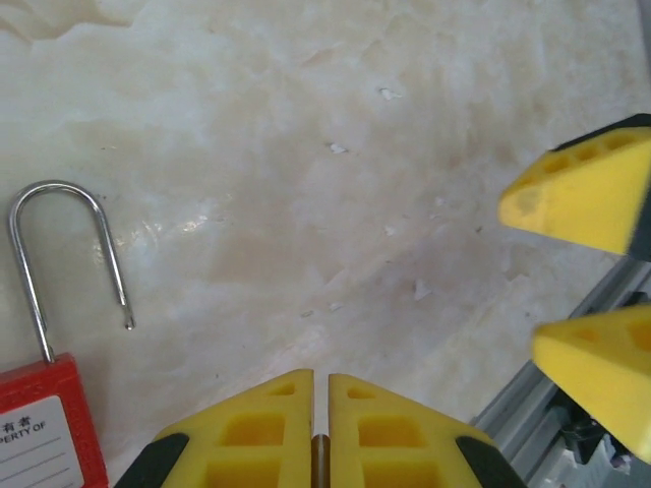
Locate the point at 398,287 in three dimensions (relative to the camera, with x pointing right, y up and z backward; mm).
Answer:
(45, -23, -228)

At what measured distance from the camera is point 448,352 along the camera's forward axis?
251 millimetres

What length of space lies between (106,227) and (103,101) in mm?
47

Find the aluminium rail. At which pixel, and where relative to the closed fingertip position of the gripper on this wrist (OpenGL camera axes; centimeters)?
[514,412], offset (14.2, -8.6, -19.6)

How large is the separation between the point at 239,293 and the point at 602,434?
353 mm

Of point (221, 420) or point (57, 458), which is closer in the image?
point (221, 420)

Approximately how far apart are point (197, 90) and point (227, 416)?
0.140 meters

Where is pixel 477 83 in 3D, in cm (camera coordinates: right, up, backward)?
(11.1, 11.4, -27.7)

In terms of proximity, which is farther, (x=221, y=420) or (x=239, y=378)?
(x=239, y=378)

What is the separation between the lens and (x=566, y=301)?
0.339 m

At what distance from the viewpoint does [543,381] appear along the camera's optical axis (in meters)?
0.315

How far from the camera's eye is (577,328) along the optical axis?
0.365ft

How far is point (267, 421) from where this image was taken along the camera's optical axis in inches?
2.84

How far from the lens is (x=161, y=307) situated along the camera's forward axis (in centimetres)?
15.6

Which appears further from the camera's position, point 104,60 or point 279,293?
point 279,293

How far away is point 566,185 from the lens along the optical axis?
0.552ft

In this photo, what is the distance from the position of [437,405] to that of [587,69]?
0.348m

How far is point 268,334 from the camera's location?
181 mm
